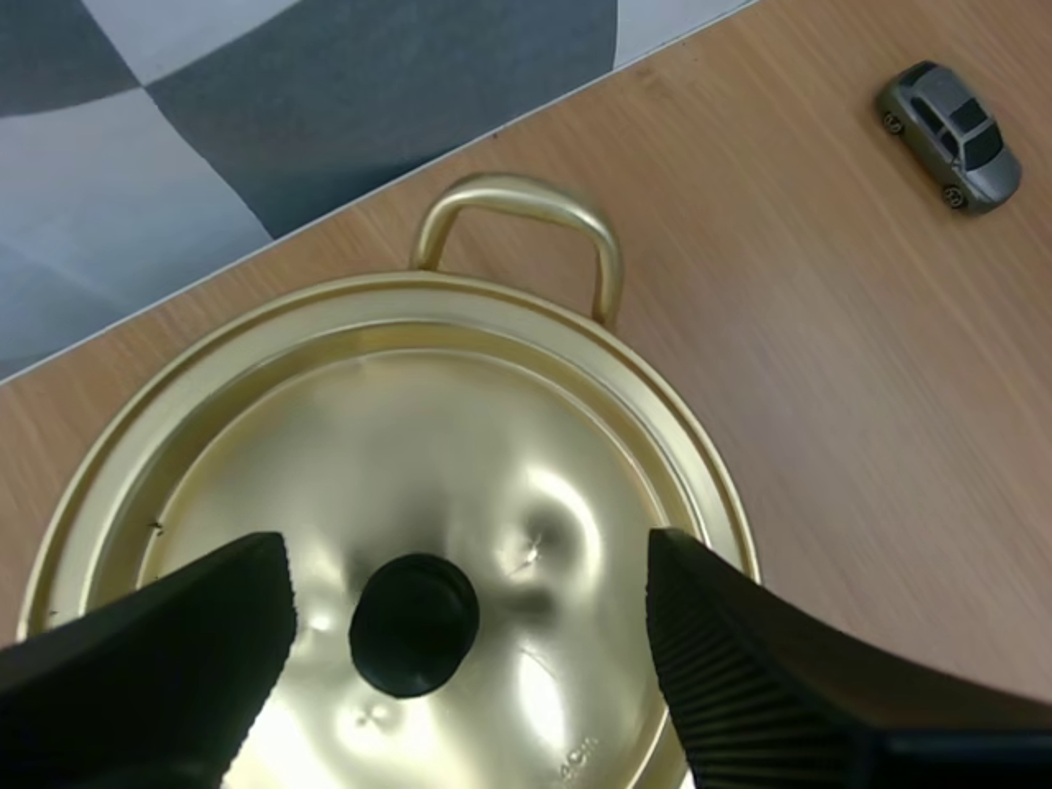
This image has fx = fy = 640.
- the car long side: 6.6 cm.
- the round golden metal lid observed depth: 16.6 cm.
